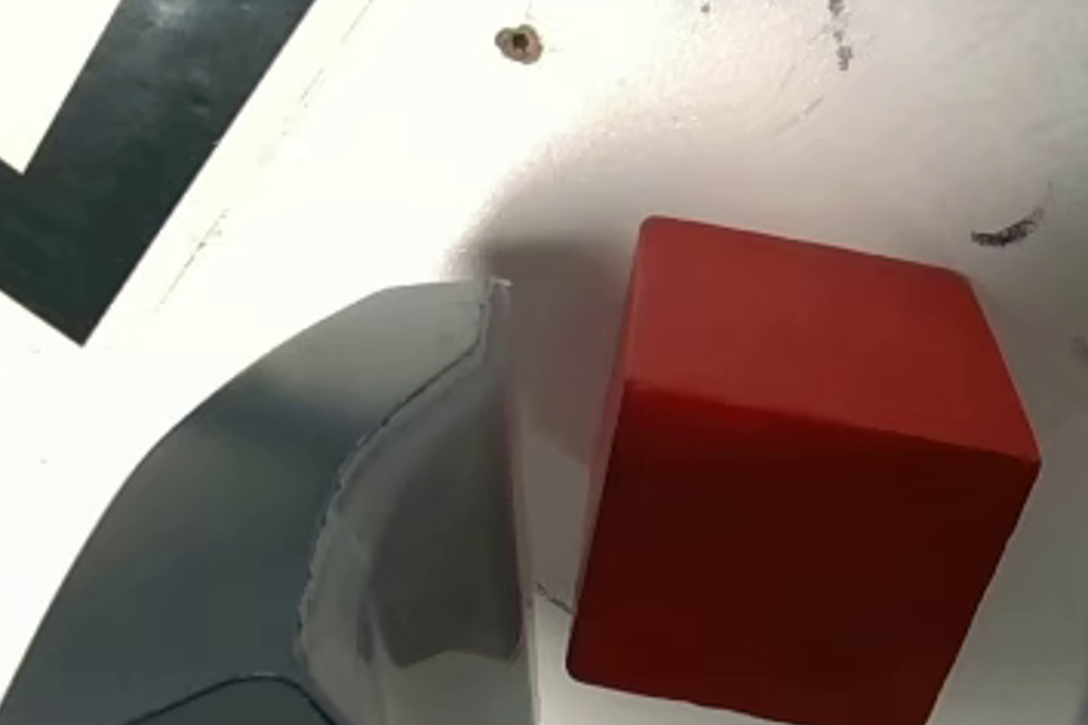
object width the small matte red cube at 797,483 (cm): 3.9
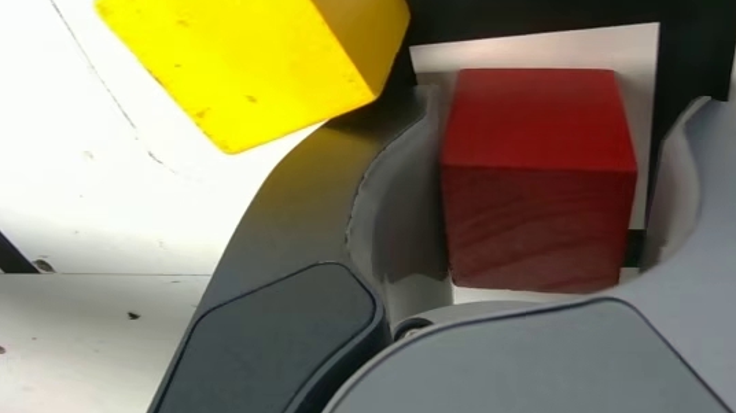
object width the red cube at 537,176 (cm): 3.9
